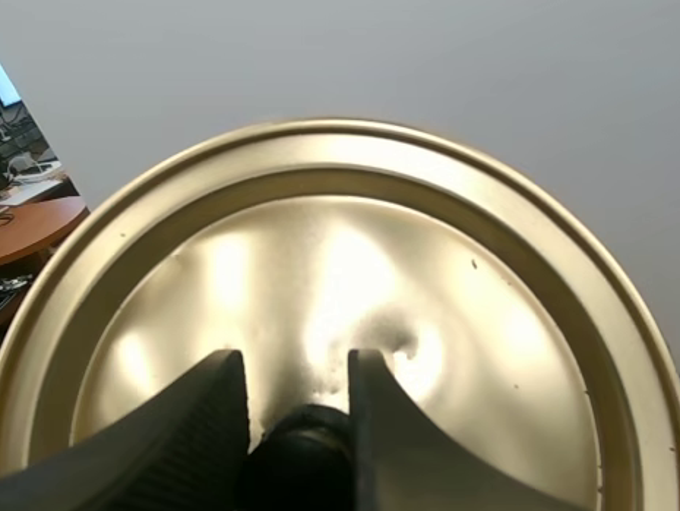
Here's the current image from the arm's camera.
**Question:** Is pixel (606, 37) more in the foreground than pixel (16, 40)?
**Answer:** Yes.

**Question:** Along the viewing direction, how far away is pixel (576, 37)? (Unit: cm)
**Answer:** 41.0 cm.

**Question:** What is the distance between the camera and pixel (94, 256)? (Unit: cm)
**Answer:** 15.5 cm.

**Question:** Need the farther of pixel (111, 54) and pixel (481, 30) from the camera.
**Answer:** Pixel (111, 54).

